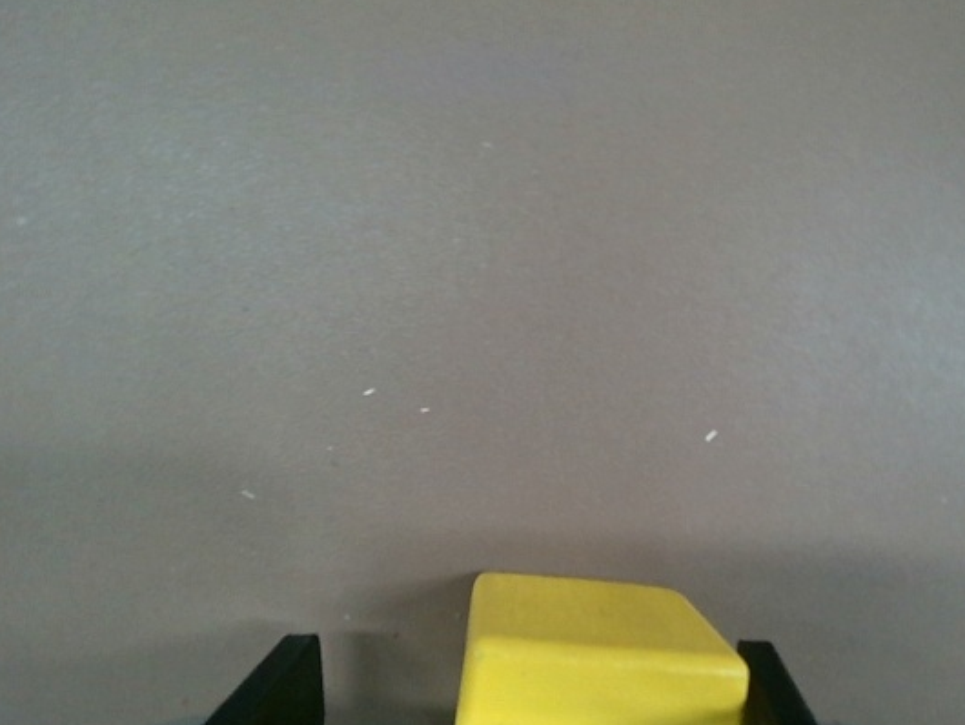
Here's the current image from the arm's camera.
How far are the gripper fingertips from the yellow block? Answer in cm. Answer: 5.3 centimeters
